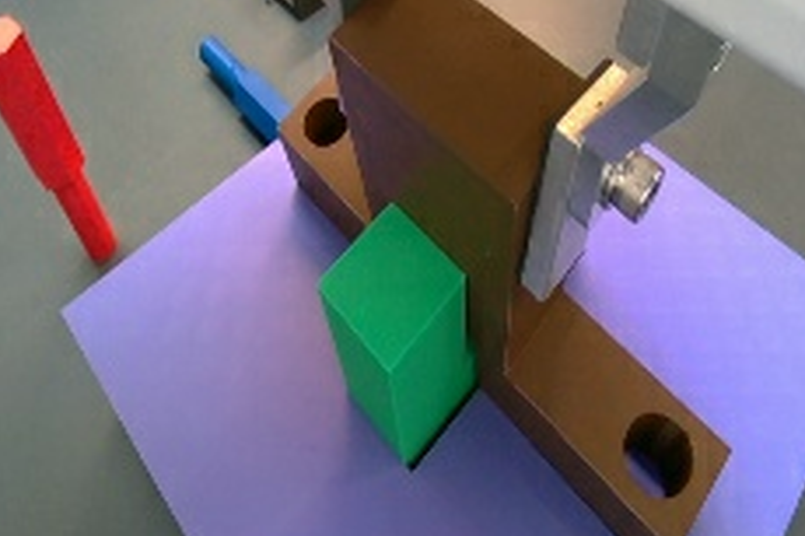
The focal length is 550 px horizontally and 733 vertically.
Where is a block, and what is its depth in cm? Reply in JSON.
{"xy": [393, 306], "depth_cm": 15.1}
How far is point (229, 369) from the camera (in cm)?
20.2
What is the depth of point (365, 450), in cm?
18.9
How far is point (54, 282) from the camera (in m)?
0.28
